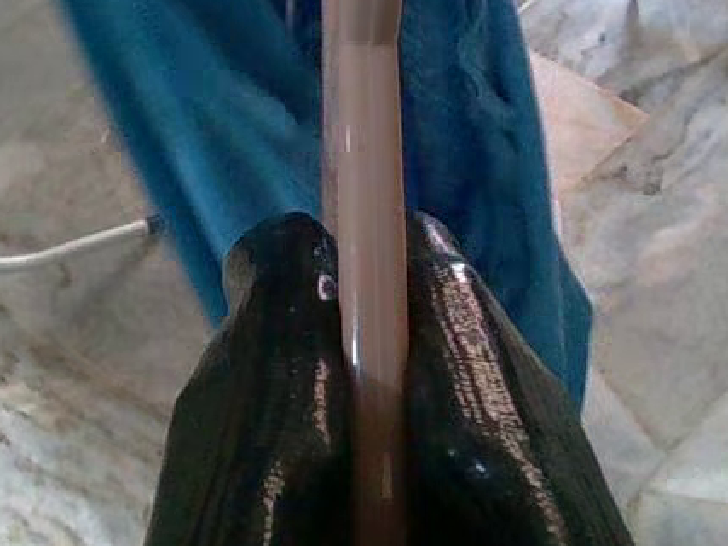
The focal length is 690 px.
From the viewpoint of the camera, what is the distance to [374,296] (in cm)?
6.8

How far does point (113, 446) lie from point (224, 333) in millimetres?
909

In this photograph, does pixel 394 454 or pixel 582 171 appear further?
pixel 582 171

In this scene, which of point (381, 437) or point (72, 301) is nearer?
point (381, 437)

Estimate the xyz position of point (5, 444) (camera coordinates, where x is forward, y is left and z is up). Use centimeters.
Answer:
(92.8, 48.6, -23.2)

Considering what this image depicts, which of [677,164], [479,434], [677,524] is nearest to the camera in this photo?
[479,434]

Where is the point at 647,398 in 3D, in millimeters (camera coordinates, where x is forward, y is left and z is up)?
(810, -324, -143)

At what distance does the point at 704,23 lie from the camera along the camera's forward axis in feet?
3.49

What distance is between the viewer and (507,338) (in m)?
0.07

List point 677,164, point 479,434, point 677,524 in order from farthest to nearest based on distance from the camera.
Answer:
point 677,164
point 677,524
point 479,434

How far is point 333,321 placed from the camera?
0.07m

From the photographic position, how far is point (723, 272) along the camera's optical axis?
86.5 centimetres

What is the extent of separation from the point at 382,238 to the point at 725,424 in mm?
832

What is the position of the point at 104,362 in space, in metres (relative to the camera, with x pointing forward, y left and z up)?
(0.960, 0.364, -0.125)

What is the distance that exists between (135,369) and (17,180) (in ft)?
1.58

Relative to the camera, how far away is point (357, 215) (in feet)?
0.23

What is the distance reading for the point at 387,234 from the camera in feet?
0.23

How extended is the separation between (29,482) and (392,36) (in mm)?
971

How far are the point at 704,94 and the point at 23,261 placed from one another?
3.269 feet

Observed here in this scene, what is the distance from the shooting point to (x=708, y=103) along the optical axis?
3.245ft

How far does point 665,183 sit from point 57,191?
957mm

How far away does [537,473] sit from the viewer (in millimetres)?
56
